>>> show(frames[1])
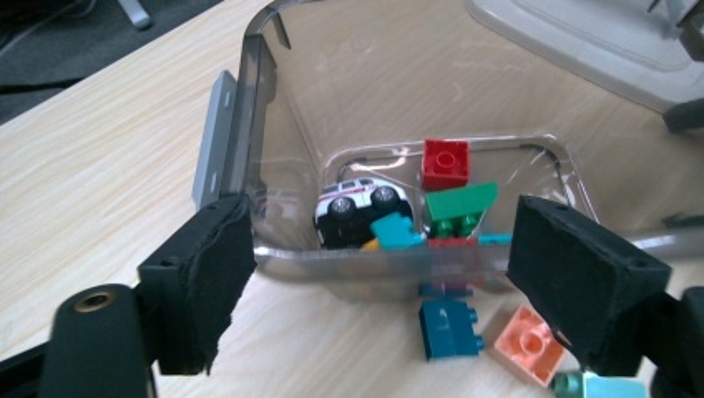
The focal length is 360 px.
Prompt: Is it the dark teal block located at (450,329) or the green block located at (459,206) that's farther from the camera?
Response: green block

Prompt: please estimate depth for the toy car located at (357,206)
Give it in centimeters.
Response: 22.7

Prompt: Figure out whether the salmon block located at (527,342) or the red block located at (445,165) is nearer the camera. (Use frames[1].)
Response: salmon block

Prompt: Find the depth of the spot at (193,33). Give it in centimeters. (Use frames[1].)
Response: 39.9

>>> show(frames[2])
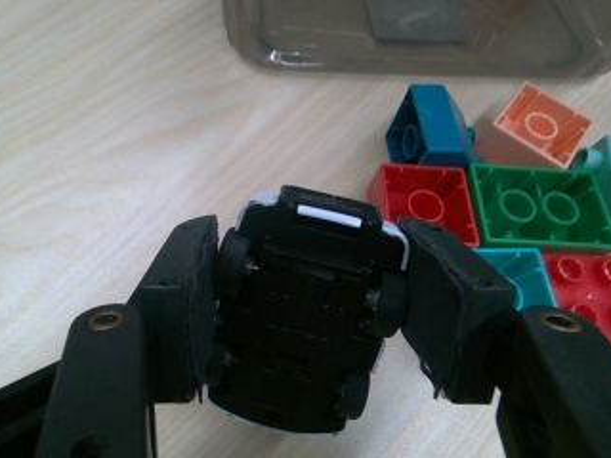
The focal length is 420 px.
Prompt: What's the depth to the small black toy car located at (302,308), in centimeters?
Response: 8.6

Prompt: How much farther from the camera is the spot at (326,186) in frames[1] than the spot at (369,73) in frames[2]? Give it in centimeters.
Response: 8.0

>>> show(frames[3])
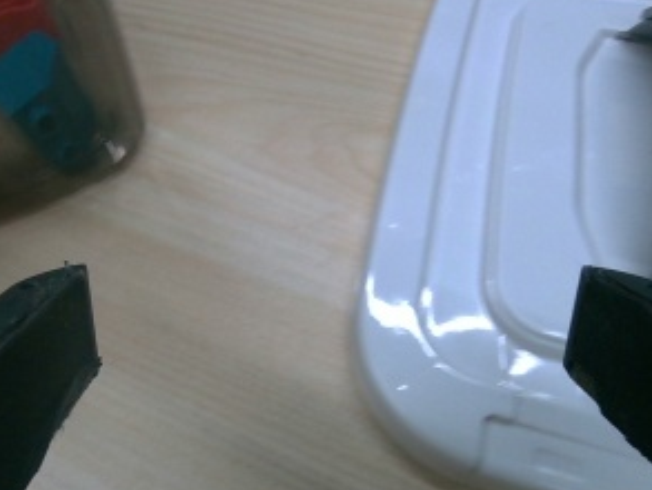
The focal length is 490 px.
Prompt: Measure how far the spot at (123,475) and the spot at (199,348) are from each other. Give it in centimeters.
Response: 4.1

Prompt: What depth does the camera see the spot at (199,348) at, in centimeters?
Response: 14.9

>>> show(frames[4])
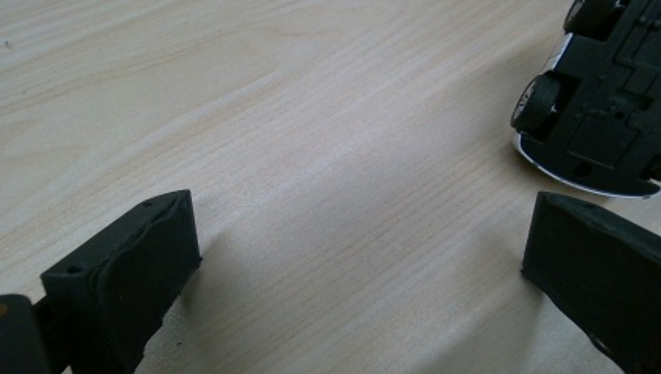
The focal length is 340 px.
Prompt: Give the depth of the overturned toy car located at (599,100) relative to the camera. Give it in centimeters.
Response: 9.2

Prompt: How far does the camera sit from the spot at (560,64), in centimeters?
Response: 9.3

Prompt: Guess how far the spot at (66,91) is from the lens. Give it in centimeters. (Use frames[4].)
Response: 12.6

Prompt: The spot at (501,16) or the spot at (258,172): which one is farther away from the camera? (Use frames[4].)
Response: spot at (501,16)

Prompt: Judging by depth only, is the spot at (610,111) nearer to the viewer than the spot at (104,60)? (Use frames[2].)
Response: no

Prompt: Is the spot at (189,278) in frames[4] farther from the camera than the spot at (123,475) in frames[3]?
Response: no

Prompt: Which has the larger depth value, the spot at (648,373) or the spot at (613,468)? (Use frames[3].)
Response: spot at (613,468)

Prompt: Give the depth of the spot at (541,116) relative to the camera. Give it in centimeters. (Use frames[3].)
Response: 19.7

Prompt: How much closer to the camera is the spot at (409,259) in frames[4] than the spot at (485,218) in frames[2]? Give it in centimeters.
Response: 6.1

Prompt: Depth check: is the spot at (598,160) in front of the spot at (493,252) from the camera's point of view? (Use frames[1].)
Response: no

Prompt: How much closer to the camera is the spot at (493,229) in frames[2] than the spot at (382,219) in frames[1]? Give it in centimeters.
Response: 6.8

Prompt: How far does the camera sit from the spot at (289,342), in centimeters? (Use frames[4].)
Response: 8.9

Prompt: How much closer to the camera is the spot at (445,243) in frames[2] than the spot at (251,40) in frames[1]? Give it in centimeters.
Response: 9.6

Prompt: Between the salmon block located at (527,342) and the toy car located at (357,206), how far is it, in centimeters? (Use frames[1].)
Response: 12.7

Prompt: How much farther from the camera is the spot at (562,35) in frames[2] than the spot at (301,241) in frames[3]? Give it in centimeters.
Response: 6.7

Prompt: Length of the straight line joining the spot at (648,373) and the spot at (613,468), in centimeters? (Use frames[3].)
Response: 7.9

